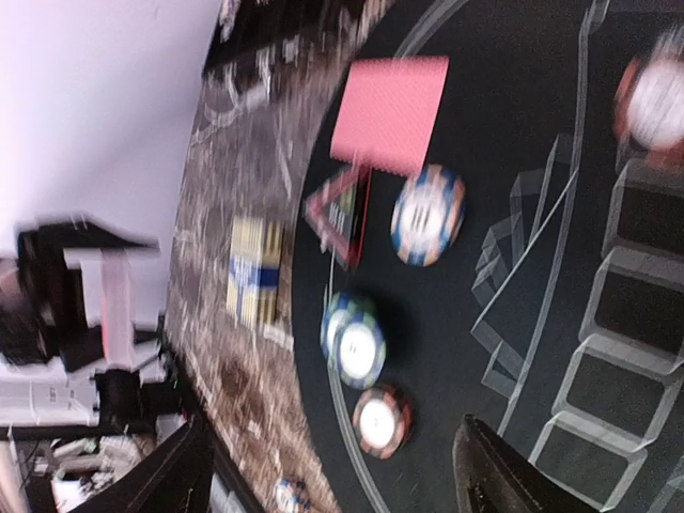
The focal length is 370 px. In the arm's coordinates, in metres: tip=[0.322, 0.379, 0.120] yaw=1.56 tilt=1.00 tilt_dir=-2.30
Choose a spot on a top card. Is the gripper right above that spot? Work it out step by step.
Top card: pixel (392, 95)
Going straight down, the gripper lands at: (489, 384)
Offset right in the picture ≈ -0.048 m
Offset up in the picture ≈ 0.167 m
Picture right, in the arm's axes = (cos(yaw), sin(yaw)) = (cos(1.56), sin(1.56)) = (0.011, 1.000)
Picture up, in the arm's axes = (-sin(yaw), cos(yaw)) = (-1.000, 0.011)
Move = offset right * picture right + offset up * picture up = -0.048 * (0.011, 1.000) + 0.167 * (-1.000, 0.011) = (-0.168, -0.046) m
Goal = tip + move = (0.322, 0.379) + (-0.168, -0.046) = (0.154, 0.333) m
Distance to move = sqrt((-0.168)^2 + (-0.046)^2) = 0.174 m
Lined up (within 0.02 m)? 0.174 >= 0.02, so no
